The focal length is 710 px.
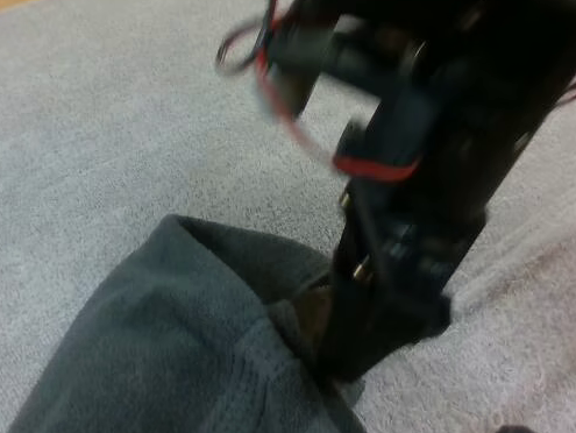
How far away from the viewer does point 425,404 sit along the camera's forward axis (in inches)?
17.42

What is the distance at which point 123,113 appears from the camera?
1.833 feet

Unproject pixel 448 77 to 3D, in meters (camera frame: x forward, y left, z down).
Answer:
(0.223, -0.050, -0.043)

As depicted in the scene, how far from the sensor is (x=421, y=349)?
0.465 meters

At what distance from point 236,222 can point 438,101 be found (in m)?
0.295

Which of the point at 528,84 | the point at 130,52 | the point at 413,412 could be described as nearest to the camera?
the point at 528,84

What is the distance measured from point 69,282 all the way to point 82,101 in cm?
16.7

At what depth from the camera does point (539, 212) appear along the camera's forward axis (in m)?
0.550

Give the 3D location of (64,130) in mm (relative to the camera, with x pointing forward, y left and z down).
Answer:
(540, 170, -65)

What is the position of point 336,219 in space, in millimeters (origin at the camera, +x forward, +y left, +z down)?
(522, -36, 2)

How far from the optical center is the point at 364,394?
442 millimetres

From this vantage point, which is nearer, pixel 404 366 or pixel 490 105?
pixel 490 105

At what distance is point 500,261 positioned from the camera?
516 mm

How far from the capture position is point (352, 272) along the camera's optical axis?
269mm

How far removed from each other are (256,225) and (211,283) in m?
0.126

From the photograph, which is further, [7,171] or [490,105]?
[7,171]

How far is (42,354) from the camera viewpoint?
1.423ft

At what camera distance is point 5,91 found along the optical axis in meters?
0.559

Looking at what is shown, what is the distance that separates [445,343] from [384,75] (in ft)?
0.920

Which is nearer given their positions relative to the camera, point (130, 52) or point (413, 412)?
point (413, 412)

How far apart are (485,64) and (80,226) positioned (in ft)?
1.136

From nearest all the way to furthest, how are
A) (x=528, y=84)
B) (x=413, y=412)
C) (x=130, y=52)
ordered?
(x=528, y=84)
(x=413, y=412)
(x=130, y=52)

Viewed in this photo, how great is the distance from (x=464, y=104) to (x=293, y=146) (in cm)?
33.6
